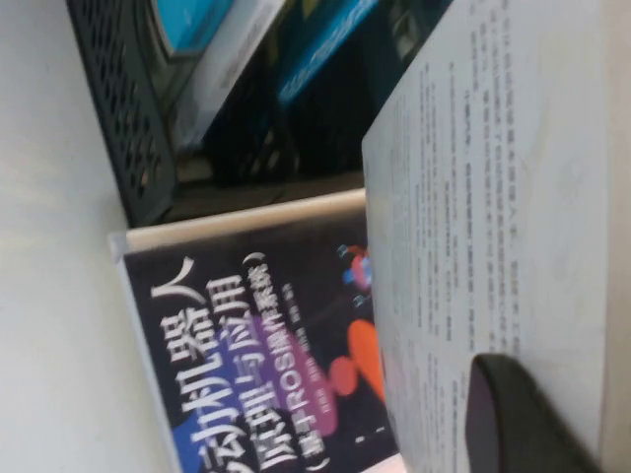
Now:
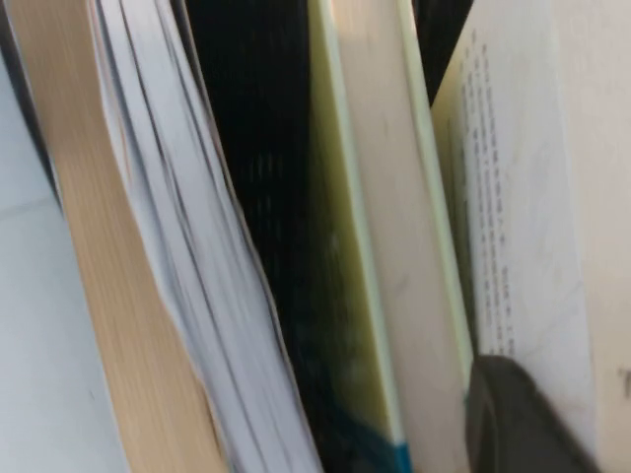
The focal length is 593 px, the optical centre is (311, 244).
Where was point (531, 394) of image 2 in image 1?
on the gripper
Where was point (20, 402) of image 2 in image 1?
out of view
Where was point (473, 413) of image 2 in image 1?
on the gripper
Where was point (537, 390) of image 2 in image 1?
on the gripper
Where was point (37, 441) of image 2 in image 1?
out of view
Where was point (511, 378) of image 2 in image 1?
on the gripper
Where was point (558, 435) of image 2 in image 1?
on the gripper
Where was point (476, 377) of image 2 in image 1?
on the gripper
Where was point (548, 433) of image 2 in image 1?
on the gripper
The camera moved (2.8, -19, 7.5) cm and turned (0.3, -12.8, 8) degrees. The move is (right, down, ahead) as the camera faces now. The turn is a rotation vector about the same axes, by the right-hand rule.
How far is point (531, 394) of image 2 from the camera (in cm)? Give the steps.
Match in image 1: it moves with the camera, so can't triangulate
Depth by eye ≈ 9.2 cm
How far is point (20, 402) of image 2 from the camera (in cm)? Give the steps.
Match in image 1: out of view, so can't triangulate
Depth by eye ≈ 36.6 cm
